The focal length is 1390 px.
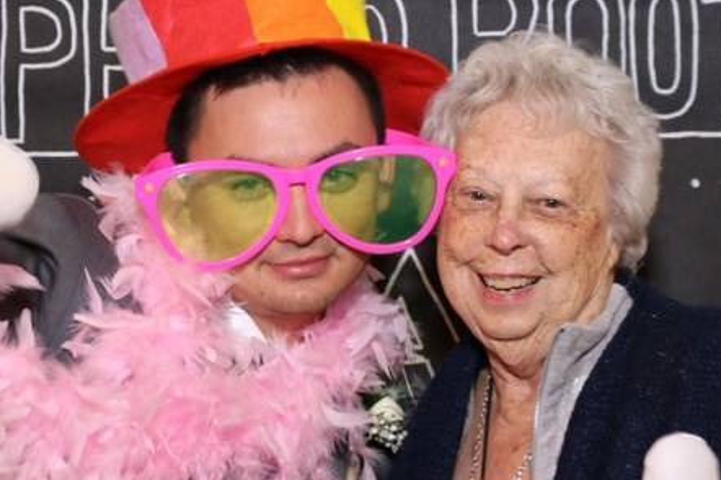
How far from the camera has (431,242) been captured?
2189 mm

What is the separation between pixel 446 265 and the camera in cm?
153

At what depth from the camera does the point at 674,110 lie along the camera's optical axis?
2.06 metres

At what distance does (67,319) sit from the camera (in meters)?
1.52

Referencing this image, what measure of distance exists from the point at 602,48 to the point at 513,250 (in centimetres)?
70

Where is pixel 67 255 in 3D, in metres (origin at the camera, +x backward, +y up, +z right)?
(-1.53, -0.02, -0.32)

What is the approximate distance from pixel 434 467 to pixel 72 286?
45 centimetres

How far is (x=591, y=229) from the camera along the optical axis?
1483 millimetres

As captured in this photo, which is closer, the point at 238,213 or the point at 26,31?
the point at 238,213

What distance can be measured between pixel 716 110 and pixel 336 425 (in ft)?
2.72

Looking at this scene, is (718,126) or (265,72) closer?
(265,72)

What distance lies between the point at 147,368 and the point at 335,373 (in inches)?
9.1

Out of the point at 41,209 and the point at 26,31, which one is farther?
the point at 26,31

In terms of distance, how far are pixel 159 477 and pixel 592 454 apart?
451mm

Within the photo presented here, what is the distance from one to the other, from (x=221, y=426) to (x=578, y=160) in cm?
48

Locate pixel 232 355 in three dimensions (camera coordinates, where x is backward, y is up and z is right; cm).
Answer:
(-155, -13, -14)

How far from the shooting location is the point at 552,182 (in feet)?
4.80

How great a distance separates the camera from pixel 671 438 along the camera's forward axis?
3.71 ft

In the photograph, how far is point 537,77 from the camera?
150 cm

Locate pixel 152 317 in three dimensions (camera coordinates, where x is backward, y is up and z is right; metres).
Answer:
(-1.50, -0.08, -0.22)

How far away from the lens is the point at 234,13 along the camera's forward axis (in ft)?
4.87
